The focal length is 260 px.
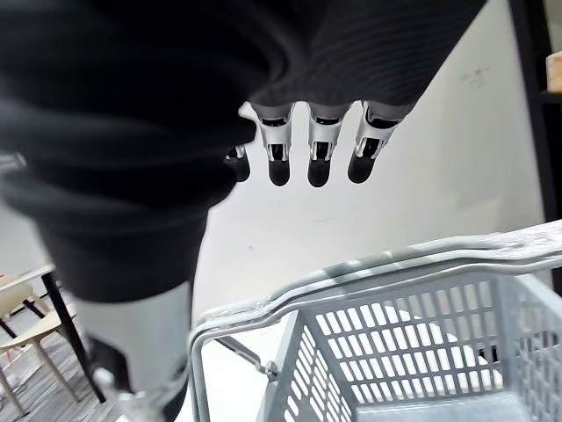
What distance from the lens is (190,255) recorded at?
0.228 ft

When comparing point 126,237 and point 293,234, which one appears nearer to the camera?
point 126,237

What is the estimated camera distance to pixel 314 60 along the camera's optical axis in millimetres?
67

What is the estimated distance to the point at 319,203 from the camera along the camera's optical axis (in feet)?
2.216

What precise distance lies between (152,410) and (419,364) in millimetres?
353

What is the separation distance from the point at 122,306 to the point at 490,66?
0.723 m

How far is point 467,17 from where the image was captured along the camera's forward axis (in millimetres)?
62

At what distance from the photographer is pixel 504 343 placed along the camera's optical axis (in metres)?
0.293

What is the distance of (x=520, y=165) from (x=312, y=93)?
68.9cm

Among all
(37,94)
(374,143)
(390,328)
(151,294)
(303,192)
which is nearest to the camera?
(37,94)

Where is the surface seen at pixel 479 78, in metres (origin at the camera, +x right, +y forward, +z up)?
(0.412, 0.528, 0.286)

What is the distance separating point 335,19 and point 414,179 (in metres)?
0.637

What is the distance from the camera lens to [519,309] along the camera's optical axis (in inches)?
10.18

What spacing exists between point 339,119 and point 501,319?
30.1cm

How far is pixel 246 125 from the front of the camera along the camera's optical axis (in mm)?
63

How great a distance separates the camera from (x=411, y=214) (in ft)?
2.072

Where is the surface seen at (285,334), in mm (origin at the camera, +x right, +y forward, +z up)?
(13, 307, -131)

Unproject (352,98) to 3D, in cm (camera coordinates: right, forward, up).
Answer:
(2.5, 8.5, 4.0)

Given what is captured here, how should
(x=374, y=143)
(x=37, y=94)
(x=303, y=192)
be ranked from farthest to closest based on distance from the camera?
(x=303, y=192)
(x=374, y=143)
(x=37, y=94)

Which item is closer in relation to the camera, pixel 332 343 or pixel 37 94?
pixel 37 94

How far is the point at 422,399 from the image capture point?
1.106 feet

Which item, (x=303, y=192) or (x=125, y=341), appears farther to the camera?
(x=303, y=192)

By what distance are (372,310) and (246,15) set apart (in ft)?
1.093
